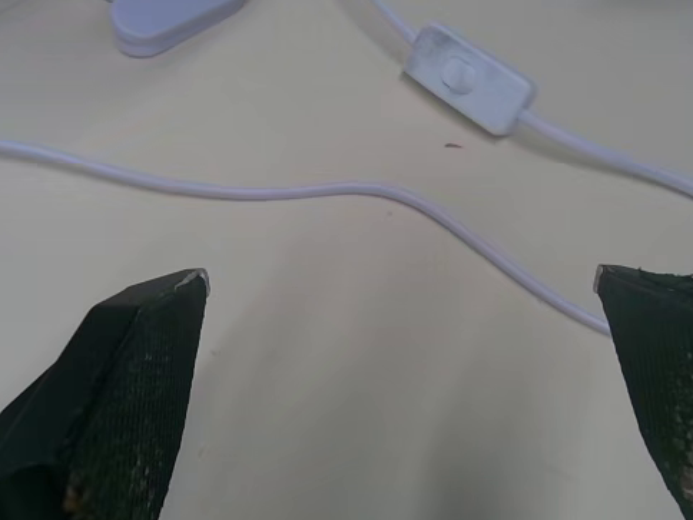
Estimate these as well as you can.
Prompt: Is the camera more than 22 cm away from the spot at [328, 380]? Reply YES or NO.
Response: NO.

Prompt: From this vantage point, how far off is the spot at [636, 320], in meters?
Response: Roughly 0.089 m.

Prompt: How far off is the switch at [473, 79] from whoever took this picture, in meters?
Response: Estimated at 0.223 m.

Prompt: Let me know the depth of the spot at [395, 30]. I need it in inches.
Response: 10.6 in from the camera.

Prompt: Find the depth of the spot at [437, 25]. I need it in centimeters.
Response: That's 22.7 cm.

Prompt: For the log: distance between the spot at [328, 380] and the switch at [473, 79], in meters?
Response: Straight line: 0.134 m.

